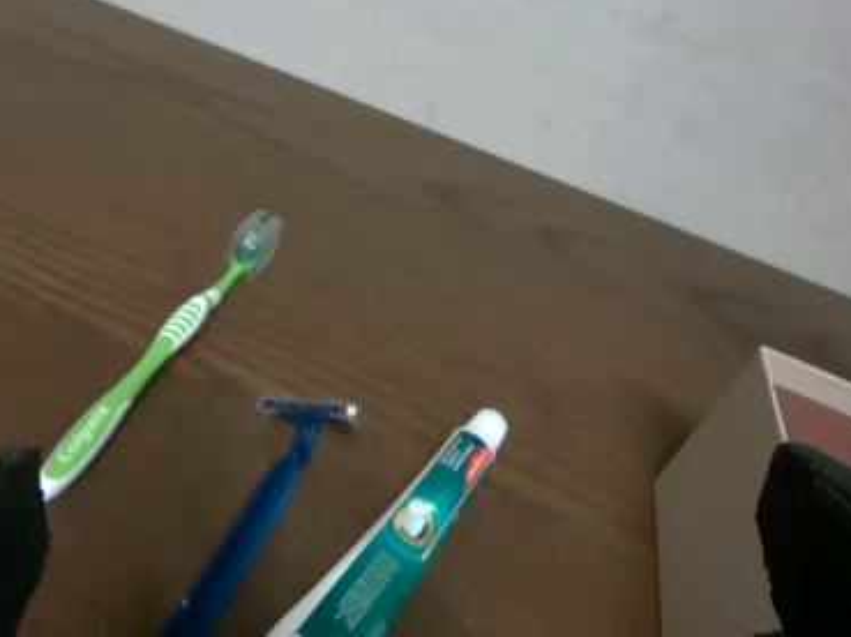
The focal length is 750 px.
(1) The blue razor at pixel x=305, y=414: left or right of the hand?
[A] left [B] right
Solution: A
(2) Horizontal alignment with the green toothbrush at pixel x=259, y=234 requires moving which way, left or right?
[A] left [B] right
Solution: A
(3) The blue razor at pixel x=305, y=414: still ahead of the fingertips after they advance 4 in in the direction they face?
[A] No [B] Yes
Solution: B
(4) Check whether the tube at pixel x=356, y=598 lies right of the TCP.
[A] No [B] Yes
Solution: A
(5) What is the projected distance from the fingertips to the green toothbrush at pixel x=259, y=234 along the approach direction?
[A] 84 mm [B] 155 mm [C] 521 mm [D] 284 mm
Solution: D
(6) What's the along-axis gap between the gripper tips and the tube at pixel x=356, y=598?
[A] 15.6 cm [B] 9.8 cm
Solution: B
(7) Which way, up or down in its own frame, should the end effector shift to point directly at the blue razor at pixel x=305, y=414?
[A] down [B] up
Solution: A
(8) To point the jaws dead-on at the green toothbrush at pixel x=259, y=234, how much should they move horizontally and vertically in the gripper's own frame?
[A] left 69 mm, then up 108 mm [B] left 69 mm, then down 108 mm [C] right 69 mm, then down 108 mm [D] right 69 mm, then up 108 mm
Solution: B
